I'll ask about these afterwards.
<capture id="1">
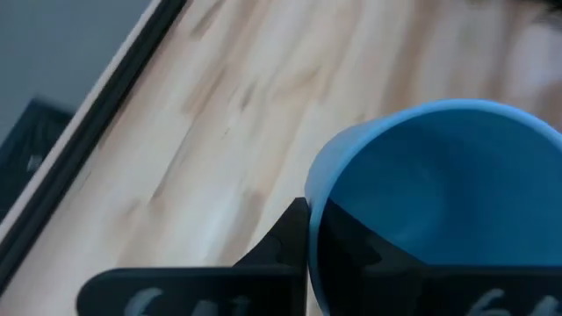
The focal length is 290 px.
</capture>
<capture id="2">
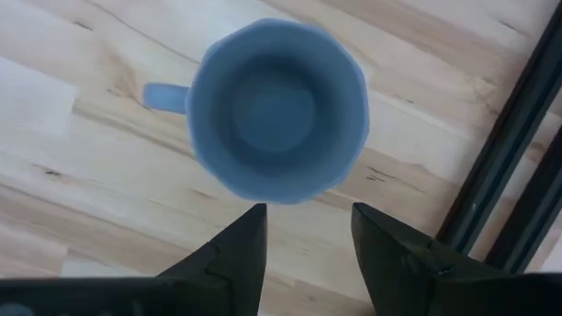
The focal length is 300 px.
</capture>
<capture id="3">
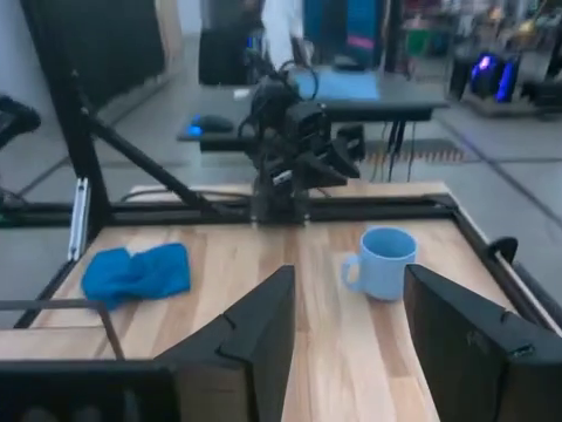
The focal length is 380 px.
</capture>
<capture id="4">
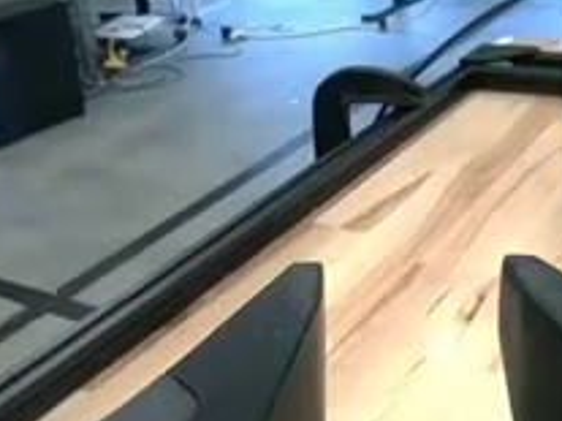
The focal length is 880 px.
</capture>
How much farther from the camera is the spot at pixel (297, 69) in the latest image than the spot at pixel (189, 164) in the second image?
149 inches
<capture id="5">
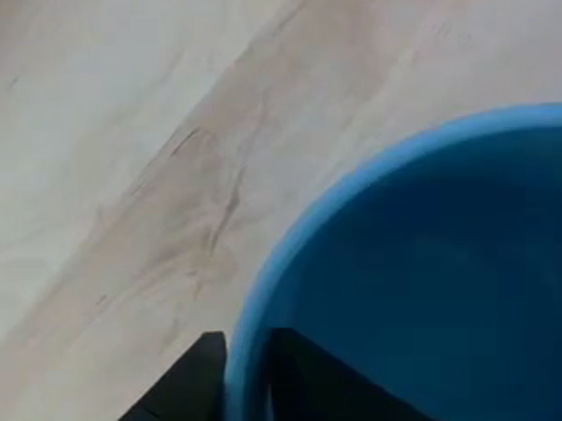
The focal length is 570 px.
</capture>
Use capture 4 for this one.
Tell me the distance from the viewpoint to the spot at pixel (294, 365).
about 3 inches
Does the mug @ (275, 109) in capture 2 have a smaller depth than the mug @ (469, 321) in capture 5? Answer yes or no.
no
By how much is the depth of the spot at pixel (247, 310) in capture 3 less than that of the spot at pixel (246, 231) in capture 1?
11 inches
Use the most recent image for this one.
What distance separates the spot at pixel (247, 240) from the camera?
about 7 inches
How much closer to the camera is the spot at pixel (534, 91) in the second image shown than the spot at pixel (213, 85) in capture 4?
146 inches
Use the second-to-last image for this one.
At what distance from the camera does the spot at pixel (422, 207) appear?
about 23 inches
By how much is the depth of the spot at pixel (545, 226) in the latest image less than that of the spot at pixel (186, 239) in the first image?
8 inches
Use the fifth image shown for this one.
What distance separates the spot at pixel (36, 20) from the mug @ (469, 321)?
about 6 inches
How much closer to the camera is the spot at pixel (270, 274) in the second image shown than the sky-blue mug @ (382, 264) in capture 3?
11 inches
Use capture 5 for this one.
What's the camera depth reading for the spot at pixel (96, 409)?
about 7 inches
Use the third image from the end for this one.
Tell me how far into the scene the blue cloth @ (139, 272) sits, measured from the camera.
about 25 inches
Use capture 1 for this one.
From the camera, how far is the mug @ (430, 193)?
about 6 inches
